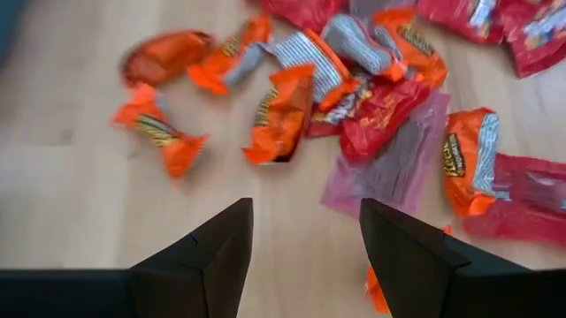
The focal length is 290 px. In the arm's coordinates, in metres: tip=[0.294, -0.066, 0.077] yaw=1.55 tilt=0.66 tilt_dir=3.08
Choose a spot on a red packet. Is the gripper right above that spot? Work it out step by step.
Red packet: at (384, 110)
Spot straight below the gripper: (298, 230)
Offset right in the picture ≈ 0.060 m
Offset up in the picture ≈ 0.079 m
Picture right, in the arm's axes = (cos(yaw), sin(yaw)) = (cos(1.55), sin(1.55)) = (0.021, 1.000)
Picture up, in the arm's axes = (-sin(yaw), cos(yaw)) = (-1.000, 0.021)
Move = offset right × picture right + offset up × picture up = 0.060 × (0.021, 1.000) + 0.079 × (-1.000, 0.021) = (-0.078, 0.062) m
Target = tip + move = (0.294, -0.066) + (-0.078, 0.062) = (0.216, -0.004) m
Distance to move = √((-0.078)² + 0.062²) = 0.100 m
Lined up (within 0.02 m)? 0.100 ≥ 0.02, so no
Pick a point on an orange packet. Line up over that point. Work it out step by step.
Orange packet: at (281, 115)
Spot straight below the gripper: (298, 230)
Offset right in the picture ≈ -0.011 m
Offset up in the picture ≈ 0.072 m
Picture right, in the arm's axes = (cos(yaw), sin(yaw)) = (cos(1.55), sin(1.55)) = (0.021, 1.000)
Picture up, in the arm's axes = (-sin(yaw), cos(yaw)) = (-1.000, 0.021)
Move = offset right × picture right + offset up × picture up = -0.011 × (0.021, 1.000) + 0.072 × (-1.000, 0.021) = (-0.072, -0.009) m
Target = tip + move = (0.294, -0.066) + (-0.072, -0.009) = (0.222, -0.075) m
Distance to move = √((-0.072)² + (-0.009)²) = 0.073 m
Lined up already (within 0.02 m)? 0.073 ≥ 0.02, so no
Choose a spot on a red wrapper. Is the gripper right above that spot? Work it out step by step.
Red wrapper: at (533, 21)
Spot straight below the gripper: (298, 230)
Offset right in the picture ≈ 0.182 m
Offset up in the picture ≈ 0.154 m
Picture right, in the arm's axes = (cos(yaw), sin(yaw)) = (cos(1.55), sin(1.55)) = (0.021, 1.000)
Picture up, in the arm's axes = (-sin(yaw), cos(yaw)) = (-1.000, 0.021)
Move = offset right × picture right + offset up × picture up = 0.182 × (0.021, 1.000) + 0.154 × (-1.000, 0.021) = (-0.150, 0.185) m
Target = tip + move = (0.294, -0.066) + (-0.150, 0.185) = (0.144, 0.119) m
Distance to move = √((-0.150)² + 0.185²) = 0.238 m
Lined up (within 0.02 m)? 0.238 ≥ 0.02, so no
